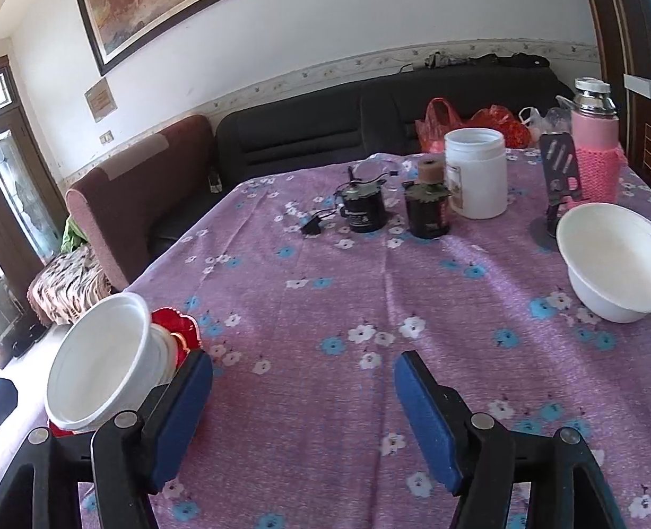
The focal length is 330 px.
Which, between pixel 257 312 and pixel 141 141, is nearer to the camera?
pixel 257 312

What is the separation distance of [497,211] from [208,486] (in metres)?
0.448

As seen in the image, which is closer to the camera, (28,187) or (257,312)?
(257,312)

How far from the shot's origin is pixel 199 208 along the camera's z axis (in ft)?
4.819

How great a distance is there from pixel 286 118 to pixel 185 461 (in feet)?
5.061

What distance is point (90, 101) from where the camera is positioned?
184.7 cm

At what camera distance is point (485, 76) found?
44.11 inches

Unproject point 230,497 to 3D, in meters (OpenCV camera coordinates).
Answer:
(-0.068, 0.176, 0.192)

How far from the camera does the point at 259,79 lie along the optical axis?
5.231 feet

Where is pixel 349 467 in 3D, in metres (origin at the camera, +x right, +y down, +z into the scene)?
(0.020, 0.143, 0.199)

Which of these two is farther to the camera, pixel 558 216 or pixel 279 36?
pixel 279 36

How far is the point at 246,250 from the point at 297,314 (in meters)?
0.190

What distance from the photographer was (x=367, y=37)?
1.339 meters

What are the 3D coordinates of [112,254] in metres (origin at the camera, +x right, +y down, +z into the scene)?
(-0.936, -0.045, 1.216)

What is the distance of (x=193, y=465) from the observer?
0.719 ft

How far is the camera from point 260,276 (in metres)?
0.428

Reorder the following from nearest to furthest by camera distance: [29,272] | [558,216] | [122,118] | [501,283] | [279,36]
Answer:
[501,283], [558,216], [279,36], [122,118], [29,272]

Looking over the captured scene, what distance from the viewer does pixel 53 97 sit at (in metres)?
1.856

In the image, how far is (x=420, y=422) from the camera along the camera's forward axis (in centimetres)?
8.4

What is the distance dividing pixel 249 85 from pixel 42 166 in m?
2.449

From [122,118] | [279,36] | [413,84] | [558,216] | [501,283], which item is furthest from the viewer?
[122,118]

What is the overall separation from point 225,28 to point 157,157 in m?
0.854

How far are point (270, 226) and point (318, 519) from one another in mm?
451
